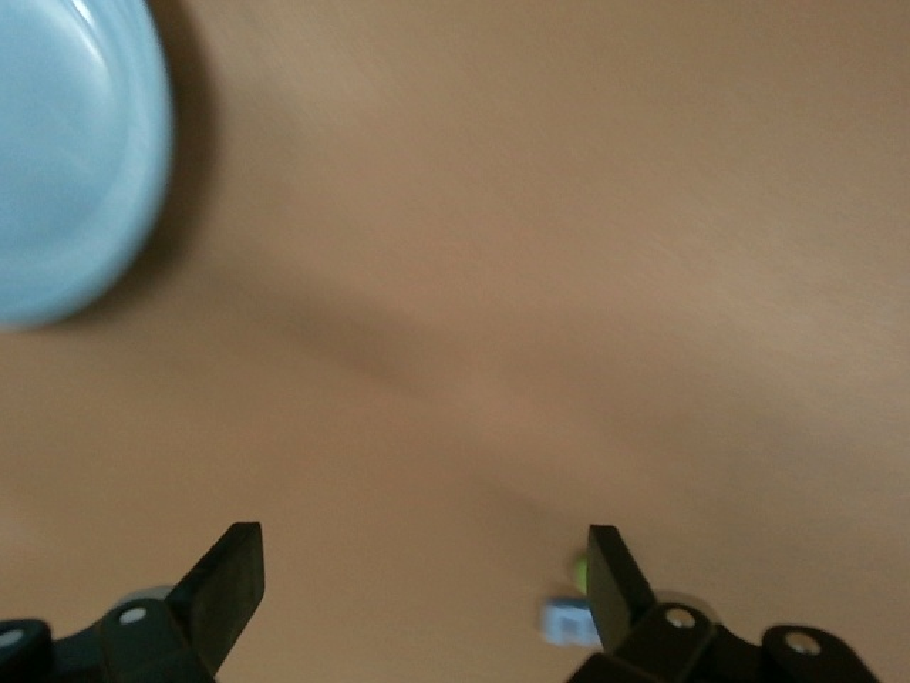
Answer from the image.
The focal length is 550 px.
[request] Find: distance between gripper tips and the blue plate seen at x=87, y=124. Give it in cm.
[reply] 23.9 centimetres.
